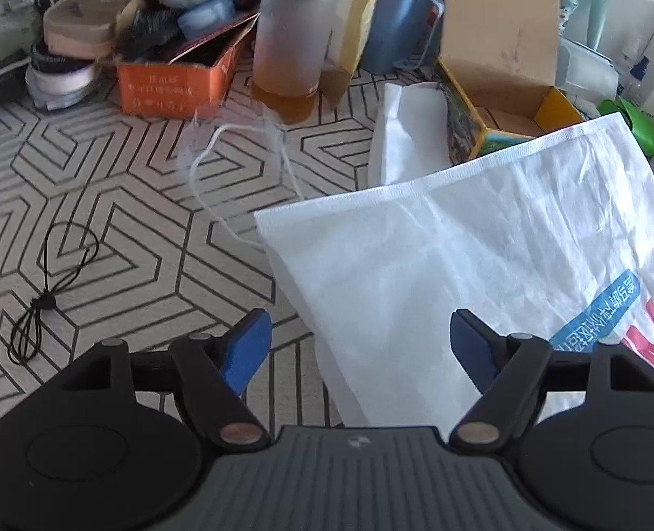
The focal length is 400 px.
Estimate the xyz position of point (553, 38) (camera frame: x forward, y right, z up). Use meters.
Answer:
(0.343, 0.251, 0.249)

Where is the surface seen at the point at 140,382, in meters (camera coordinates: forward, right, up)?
(0.089, -0.046, -0.030)

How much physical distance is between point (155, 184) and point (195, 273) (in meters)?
0.08

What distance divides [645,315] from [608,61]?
36.7cm

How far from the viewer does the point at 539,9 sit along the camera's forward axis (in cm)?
32.5

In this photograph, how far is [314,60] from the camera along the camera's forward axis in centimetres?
27.9

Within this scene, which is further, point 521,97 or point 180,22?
point 521,97

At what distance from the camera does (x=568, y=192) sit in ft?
0.90

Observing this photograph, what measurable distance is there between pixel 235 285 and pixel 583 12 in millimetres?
538

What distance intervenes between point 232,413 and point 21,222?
249 mm

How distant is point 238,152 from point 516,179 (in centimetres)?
20.7

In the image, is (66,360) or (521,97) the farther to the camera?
(521,97)

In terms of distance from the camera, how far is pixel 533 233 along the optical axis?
25.9 cm

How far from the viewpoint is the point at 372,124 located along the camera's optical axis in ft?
1.10

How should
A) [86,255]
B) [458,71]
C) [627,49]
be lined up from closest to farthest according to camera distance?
[86,255] < [458,71] < [627,49]

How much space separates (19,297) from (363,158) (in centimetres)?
27.0

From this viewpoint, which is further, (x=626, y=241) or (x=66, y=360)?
(x=626, y=241)

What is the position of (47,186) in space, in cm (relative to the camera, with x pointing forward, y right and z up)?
(23.6, -20.5, 5.0)

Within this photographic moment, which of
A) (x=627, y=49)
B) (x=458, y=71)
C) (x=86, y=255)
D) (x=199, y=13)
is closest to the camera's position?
(x=86, y=255)

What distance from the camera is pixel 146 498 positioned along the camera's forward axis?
47 millimetres

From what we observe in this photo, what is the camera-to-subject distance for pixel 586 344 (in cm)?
23.7

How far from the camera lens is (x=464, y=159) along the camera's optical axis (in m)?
0.30

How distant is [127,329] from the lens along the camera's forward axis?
0.658 feet
